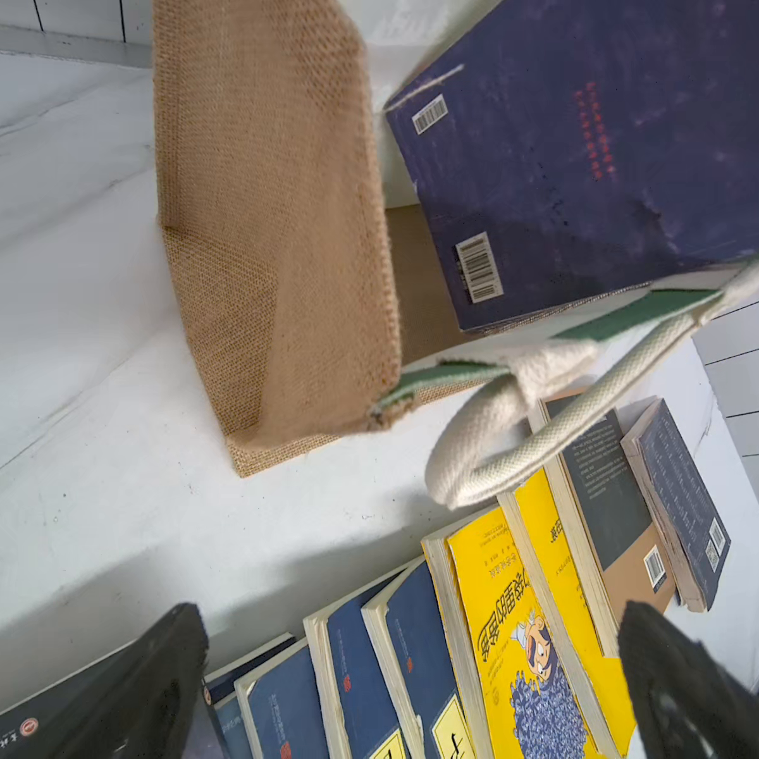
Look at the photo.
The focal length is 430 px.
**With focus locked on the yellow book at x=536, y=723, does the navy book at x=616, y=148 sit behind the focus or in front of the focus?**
in front of the focus

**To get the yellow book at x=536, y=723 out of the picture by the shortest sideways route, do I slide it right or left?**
right

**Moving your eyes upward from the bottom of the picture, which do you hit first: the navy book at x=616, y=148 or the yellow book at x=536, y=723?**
the yellow book

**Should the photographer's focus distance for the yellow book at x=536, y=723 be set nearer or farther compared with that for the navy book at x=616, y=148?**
farther

